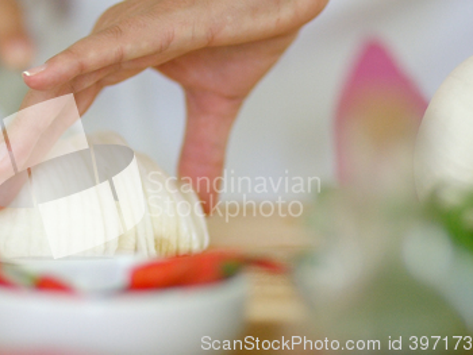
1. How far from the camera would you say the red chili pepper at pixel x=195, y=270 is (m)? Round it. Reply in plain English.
That's 0.37 meters.
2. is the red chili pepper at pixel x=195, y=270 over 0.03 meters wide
no
